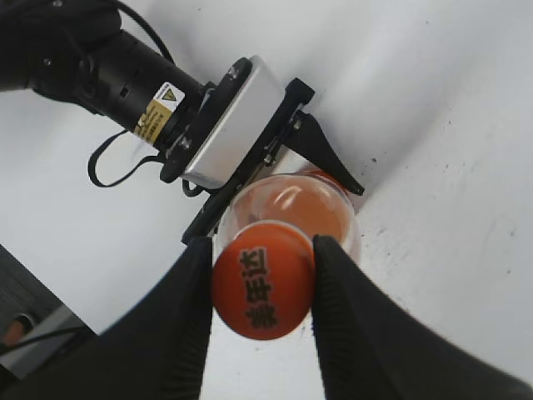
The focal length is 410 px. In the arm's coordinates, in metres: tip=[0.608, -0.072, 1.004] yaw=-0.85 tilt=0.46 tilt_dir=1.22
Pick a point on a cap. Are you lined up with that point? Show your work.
Cap: at (262, 288)
Where the gripper would land: (264, 270)
Offset right in the picture ≈ 0.002 m
Offset up in the picture ≈ -0.003 m
Picture right, in the arm's axes = (cos(yaw), sin(yaw)) = (cos(-0.85), sin(-0.85)) = (0.660, -0.751)
Picture up, in the arm's axes = (-sin(yaw), cos(yaw)) = (0.751, 0.660)
Move = offset right × picture right + offset up × picture up = 0.002 × (0.660, -0.751) + (-0.003) × (0.751, 0.660) = (-0.001, -0.003) m
Goal = tip + move = (0.608, -0.072) + (-0.001, -0.003) = (0.607, -0.075) m
Distance to move = √((-0.001)² + (-0.003)²) = 0.003 m
Lined up (within 0.02 m)? 0.003 < 0.02, so yes
